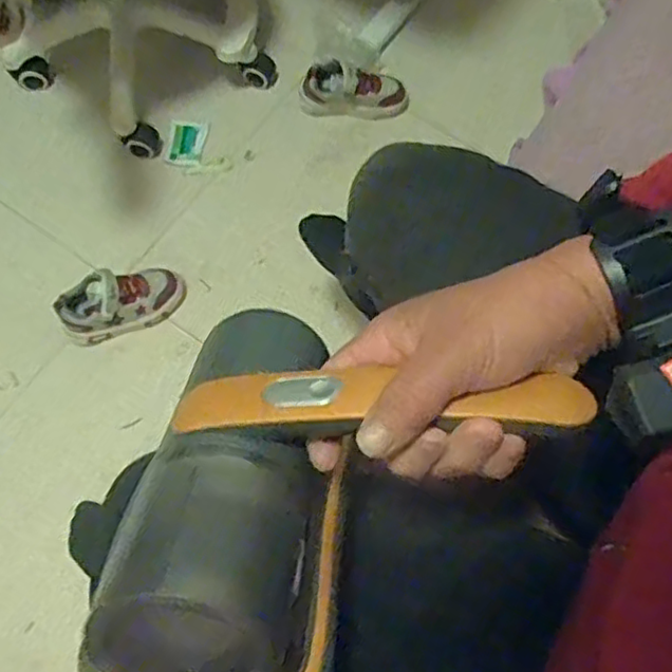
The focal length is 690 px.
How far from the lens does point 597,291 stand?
10.65 inches

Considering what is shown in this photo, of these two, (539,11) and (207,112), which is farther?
(539,11)

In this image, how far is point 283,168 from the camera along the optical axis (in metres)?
1.339

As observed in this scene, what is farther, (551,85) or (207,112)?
(207,112)

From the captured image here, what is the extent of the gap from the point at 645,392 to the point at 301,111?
3.922 ft

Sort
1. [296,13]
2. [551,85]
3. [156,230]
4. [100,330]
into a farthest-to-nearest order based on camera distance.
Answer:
[296,13]
[156,230]
[100,330]
[551,85]

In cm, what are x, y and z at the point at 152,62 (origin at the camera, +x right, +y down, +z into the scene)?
(-35.4, -52.7, 133.6)

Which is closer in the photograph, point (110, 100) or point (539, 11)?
point (110, 100)

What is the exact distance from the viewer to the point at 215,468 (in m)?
0.279

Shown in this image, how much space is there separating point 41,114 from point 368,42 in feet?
2.230

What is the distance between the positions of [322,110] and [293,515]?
1193mm

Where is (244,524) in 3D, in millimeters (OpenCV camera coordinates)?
(-37, 76, 279)

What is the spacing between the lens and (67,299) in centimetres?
111.4

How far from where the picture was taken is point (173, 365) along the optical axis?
3.874 ft

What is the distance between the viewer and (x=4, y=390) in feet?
3.758

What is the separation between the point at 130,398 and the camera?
115.5 centimetres

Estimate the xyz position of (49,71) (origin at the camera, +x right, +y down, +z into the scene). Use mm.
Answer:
(-577, -532, 1394)

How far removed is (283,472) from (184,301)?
0.960 meters

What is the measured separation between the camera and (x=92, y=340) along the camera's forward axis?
1.142 metres

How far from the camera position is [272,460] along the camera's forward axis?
0.287m

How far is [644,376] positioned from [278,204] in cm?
111.0

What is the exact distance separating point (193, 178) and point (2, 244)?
0.368 meters

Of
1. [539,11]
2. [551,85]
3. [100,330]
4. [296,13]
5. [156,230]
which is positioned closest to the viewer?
[551,85]
